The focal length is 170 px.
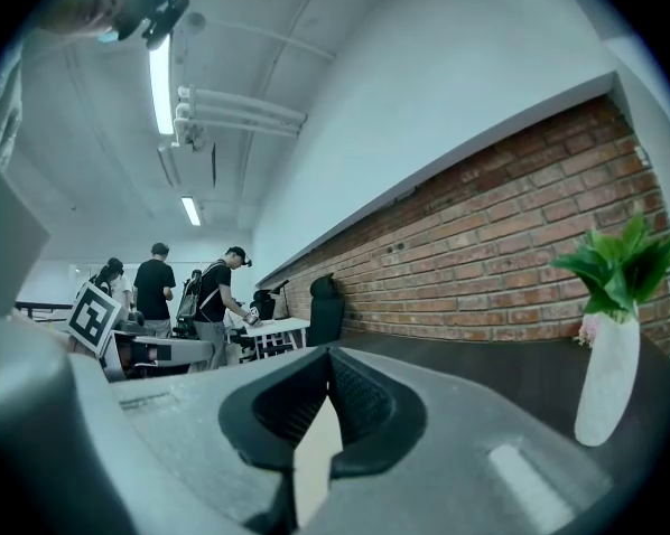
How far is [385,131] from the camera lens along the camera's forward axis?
0.668 m

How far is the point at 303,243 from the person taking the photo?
1.486m

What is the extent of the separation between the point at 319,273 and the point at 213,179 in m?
2.278

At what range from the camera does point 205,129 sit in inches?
59.08

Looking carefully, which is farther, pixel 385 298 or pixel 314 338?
pixel 314 338

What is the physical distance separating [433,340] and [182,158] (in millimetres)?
3052

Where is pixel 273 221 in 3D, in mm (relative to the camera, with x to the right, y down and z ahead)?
(-917, -699, 2391)

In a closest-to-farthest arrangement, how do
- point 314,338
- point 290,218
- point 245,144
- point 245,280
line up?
point 314,338 → point 290,218 → point 245,144 → point 245,280

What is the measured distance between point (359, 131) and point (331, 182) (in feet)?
1.242

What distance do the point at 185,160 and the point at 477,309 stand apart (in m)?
3.098

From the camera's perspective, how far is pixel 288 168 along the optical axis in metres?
1.861

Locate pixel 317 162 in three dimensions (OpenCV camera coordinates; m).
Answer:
(-0.136, -0.854, 1.234)

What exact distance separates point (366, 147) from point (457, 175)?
48.5 cm

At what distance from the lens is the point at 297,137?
1.638m

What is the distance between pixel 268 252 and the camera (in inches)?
106.22

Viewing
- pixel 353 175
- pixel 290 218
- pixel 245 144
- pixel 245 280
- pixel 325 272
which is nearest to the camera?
pixel 353 175

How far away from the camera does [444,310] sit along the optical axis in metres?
0.638

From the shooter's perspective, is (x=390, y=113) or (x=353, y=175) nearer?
(x=390, y=113)

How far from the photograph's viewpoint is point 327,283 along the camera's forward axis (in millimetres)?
1168

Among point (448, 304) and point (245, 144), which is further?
point (245, 144)

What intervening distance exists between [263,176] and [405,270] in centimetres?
296.4

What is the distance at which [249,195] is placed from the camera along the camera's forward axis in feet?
10.201

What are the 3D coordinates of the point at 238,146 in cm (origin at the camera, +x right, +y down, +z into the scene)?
(-144.8, -183.1, 197.4)
